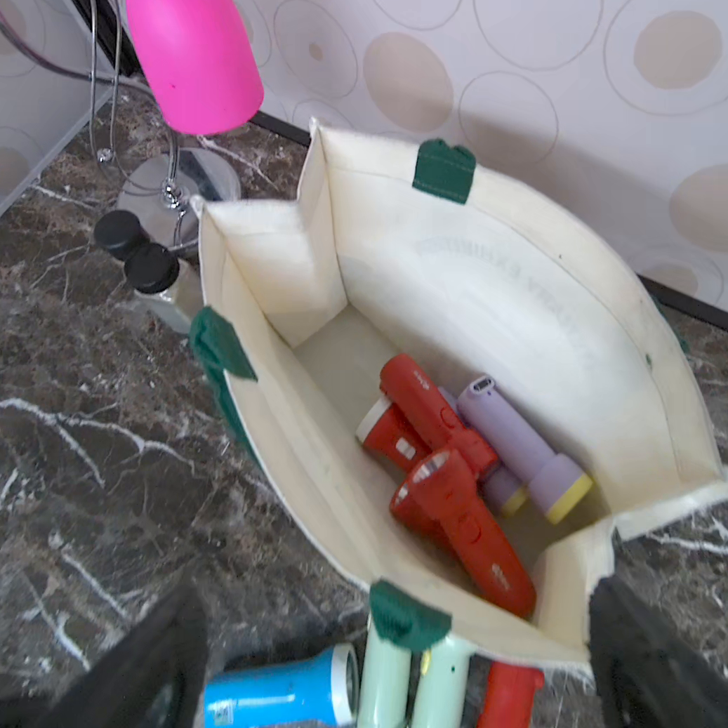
Operator: To carry something from the lilac flashlight at pixel (555, 480) over to the blue flashlight at pixel (298, 691), which direction in the camera image does the arm travel, left or right?
1. left 2. right
Robot: 1. left
Operator: If the arm was aimed at the blue flashlight at pixel (298, 691) but stopped at the lilac flashlight at pixel (555, 480), on which side of its target did it miss, right or left?
1. right 2. left
Robot: 1. right
